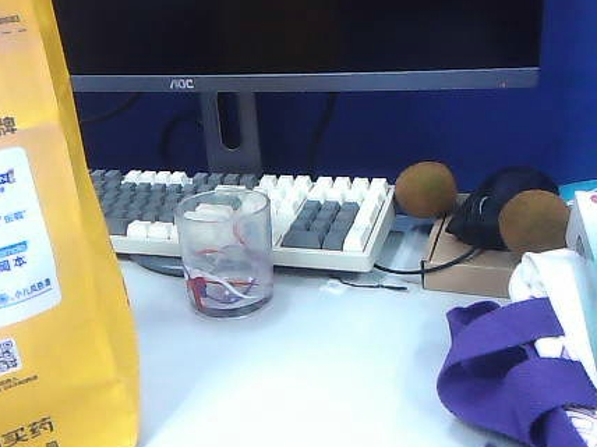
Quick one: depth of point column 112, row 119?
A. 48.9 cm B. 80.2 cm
B
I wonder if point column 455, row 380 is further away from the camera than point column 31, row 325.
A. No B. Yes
B
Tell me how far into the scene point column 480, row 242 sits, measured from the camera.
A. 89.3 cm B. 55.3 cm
B
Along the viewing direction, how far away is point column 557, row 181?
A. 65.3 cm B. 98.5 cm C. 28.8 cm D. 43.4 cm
A
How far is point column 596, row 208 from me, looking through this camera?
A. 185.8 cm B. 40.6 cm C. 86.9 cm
B
